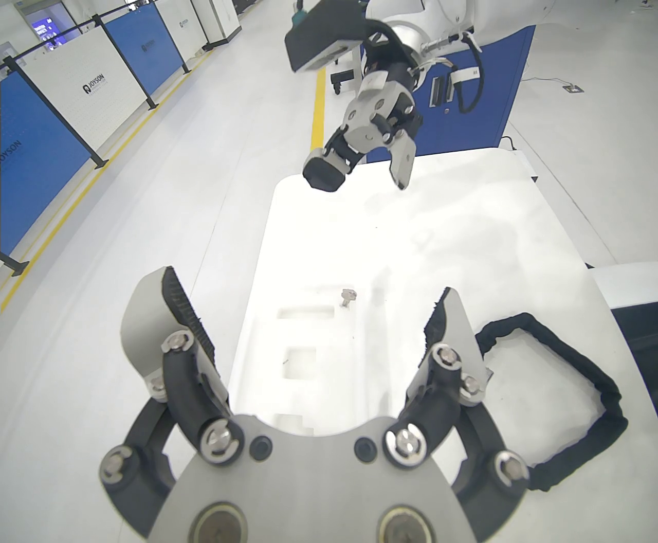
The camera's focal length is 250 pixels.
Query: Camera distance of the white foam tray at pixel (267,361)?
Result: About 15.0 in
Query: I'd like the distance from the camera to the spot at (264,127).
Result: About 88.7 in
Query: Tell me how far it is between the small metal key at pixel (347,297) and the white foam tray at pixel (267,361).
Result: About 6.4 in
